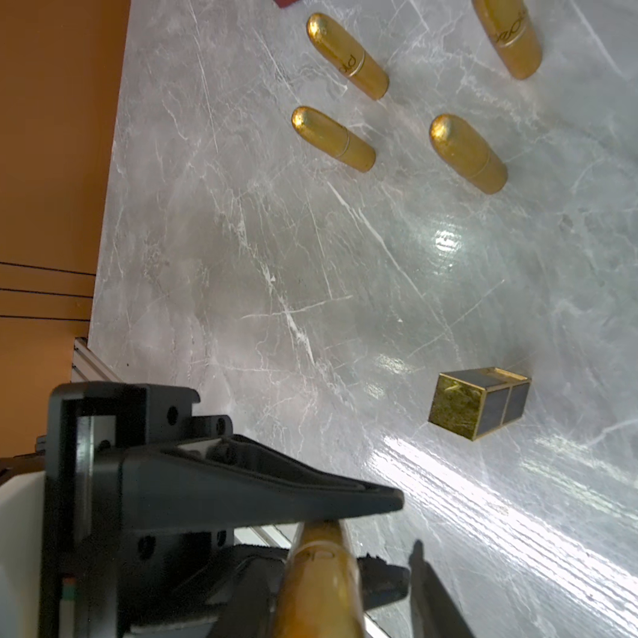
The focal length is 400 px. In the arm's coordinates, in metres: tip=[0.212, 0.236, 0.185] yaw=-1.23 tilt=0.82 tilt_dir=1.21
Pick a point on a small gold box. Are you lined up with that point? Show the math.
Small gold box: pixel (477, 403)
Going straight down, the gripper lands at: (342, 583)
Gap right in the picture ≈ -0.004 m
Gap up in the picture ≈ 0.032 m
Picture right, in the arm's axes = (cos(yaw), sin(yaw)) = (cos(-1.23), sin(-1.23)) = (0.334, -0.942)
Picture up, in the arm's axes = (-sin(yaw), cos(yaw)) = (0.942, 0.334)
Move = gap right × picture right + gap up × picture up = -0.004 × (0.334, -0.942) + 0.032 × (0.942, 0.334) = (0.029, 0.014) m
New position = tip + move = (0.212, 0.236) + (0.029, 0.014) = (0.241, 0.250) m
Distance to move = √(0.029² + 0.014²) = 0.032 m
Lined up (within 0.02 m)? 0.032 ≥ 0.02, so no
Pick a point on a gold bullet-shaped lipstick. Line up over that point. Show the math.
Gold bullet-shaped lipstick: pixel (318, 624)
Going straight down, the gripper lands at: (342, 583)
Gap right in the picture ≈ 0.008 m (measured in the arm's xy plane; from this camera angle, the point appears left of the landing spot)
Gap up in the picture ≈ 0.002 m
Picture right, in the arm's axes = (cos(yaw), sin(yaw)) = (cos(-1.23), sin(-1.23)) = (0.334, -0.942)
Picture up, in the arm's axes = (-sin(yaw), cos(yaw)) = (0.942, 0.334)
Move = gap right × picture right + gap up × picture up = 0.008 × (0.334, -0.942) + 0.002 × (0.942, 0.334) = (0.005, -0.007) m
New position = tip + move = (0.212, 0.236) + (0.005, -0.007) = (0.217, 0.229) m
Distance to move = √(0.005² + (-0.007)²) = 0.009 m
Lined up already (within 0.02 m)? 0.009 < 0.02, so yes
